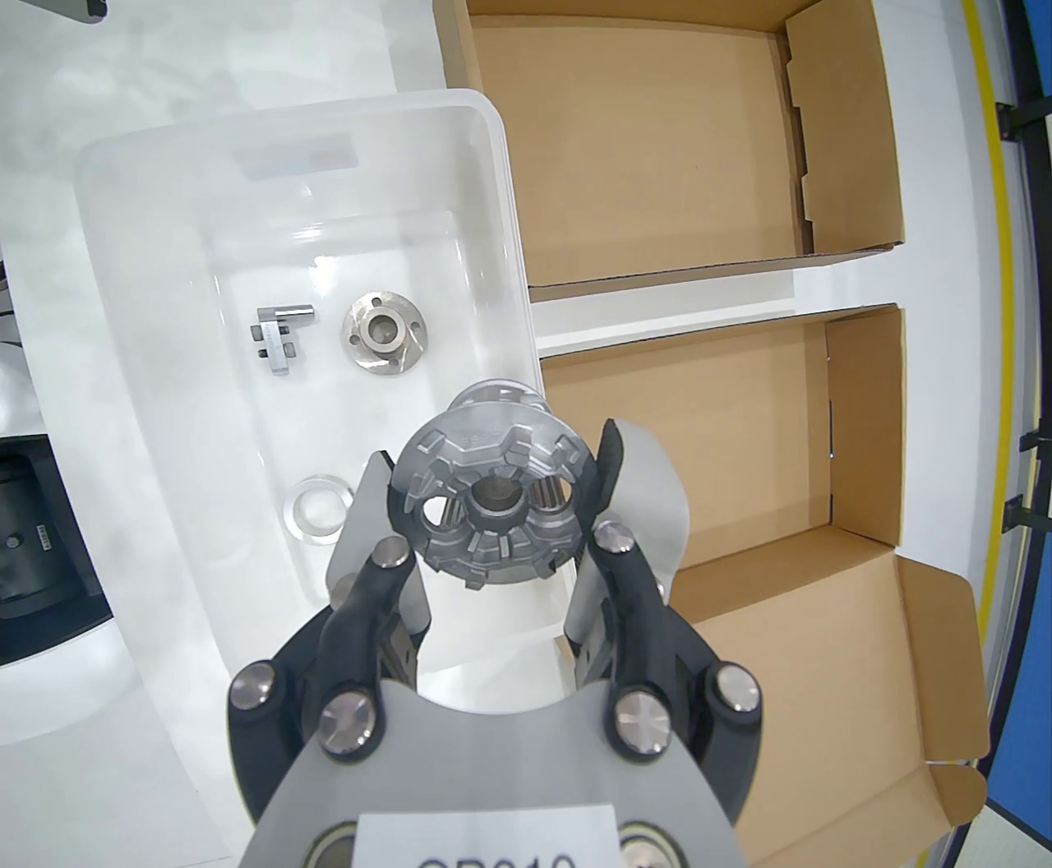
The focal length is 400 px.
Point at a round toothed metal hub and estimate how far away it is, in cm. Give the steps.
Pixel: (480, 501)
Endpoints: (430, 422), (562, 563)
Apparent size = √((562 − 430)² + (563 − 422)²) = 193 px
True size ≈ 5.7 cm
Distance from the camera = focal length × true size ÷ apparent size = 400 × 5.7 ÷ 193 = 11.8 cm
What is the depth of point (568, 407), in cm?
31.9
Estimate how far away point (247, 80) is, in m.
0.241
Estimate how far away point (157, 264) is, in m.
0.211
